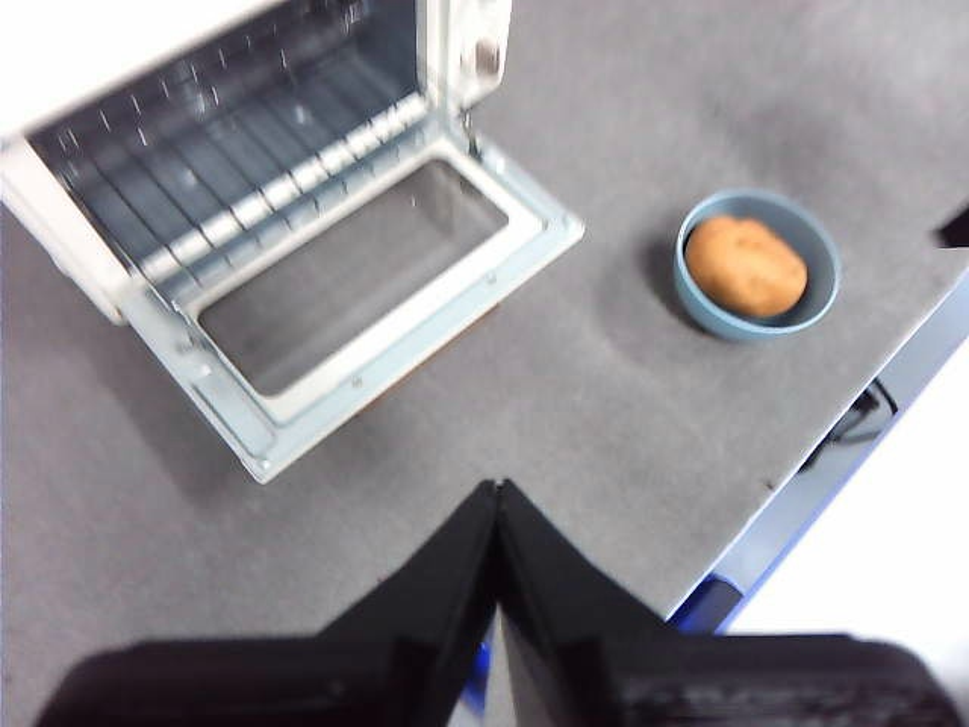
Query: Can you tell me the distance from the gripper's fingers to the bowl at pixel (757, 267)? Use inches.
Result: Roughly 17.3 inches.
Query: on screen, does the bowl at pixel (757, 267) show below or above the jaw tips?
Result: Above.
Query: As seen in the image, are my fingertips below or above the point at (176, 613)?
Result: Above.
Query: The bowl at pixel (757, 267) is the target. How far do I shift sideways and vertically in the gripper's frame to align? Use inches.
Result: Right: 7.5 inches; down: 1.5 inches.
